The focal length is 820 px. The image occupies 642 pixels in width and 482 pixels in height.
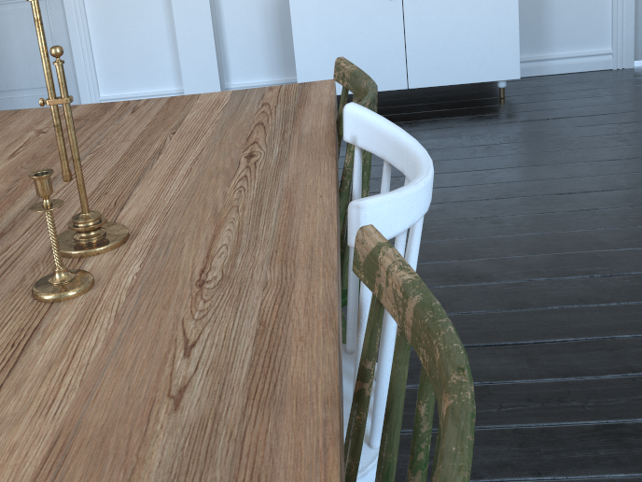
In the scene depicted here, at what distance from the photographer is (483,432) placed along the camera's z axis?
6.24 feet

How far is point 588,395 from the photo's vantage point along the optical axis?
6.56 feet

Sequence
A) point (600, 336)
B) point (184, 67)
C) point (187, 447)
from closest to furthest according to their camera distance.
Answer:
point (187, 447) → point (600, 336) → point (184, 67)

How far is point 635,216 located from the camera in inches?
115

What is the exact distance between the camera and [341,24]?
434 centimetres

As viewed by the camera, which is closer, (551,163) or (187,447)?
(187,447)

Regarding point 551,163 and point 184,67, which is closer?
point 551,163

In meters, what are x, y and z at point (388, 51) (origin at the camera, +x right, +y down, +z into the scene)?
(0.37, -1.02, 4.40)

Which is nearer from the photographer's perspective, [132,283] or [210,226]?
[132,283]

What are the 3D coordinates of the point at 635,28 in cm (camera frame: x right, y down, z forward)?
(188, -127, 493)

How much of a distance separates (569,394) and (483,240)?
907 millimetres

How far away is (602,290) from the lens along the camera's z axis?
245 cm

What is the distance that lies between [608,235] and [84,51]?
11.3 ft

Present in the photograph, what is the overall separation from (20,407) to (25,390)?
0.10ft

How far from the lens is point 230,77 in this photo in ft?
16.5

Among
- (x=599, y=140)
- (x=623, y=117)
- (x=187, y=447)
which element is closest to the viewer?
(x=187, y=447)

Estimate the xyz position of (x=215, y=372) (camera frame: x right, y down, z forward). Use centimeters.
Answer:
(-11, 13, 84)

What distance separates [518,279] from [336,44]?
2235mm

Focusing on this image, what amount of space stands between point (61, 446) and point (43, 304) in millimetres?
314

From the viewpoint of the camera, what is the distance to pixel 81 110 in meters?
2.04

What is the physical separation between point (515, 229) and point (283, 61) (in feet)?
8.20

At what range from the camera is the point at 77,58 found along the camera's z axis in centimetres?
496

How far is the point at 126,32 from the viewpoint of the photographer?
4.92m
